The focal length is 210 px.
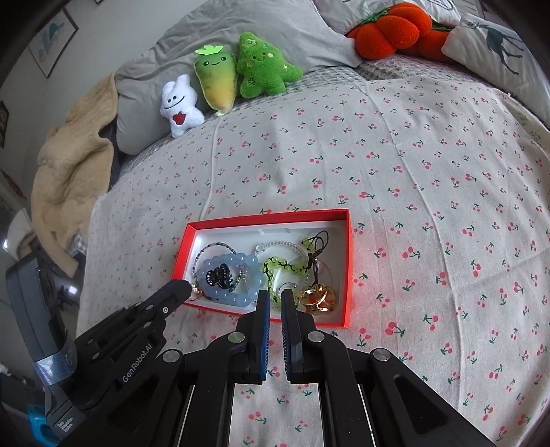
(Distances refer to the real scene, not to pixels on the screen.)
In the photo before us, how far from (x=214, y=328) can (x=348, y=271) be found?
6.44 inches

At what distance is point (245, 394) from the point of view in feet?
0.550

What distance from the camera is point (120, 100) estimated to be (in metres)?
0.517

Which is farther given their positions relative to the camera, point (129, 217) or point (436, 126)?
point (129, 217)

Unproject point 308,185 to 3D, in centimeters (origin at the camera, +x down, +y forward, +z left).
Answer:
(-7.2, 26.4, -4.2)

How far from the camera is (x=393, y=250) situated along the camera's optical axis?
18.8cm

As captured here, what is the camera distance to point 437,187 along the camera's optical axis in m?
0.196

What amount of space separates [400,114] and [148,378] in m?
0.399

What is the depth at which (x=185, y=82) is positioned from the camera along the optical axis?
0.433 metres

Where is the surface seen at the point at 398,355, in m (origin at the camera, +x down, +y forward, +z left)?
(0.095, 0.138, -0.102)

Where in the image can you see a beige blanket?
[69,165]

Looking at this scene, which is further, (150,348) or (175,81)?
(175,81)

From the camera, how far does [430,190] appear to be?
0.199 meters

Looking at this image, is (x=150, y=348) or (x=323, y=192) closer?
(x=150, y=348)

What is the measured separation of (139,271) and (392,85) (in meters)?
0.582

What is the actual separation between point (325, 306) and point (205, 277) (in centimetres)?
12.6

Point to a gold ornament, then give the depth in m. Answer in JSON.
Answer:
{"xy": [317, 297], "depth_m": 0.150}

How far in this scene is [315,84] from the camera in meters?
0.399

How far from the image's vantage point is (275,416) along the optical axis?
148 millimetres
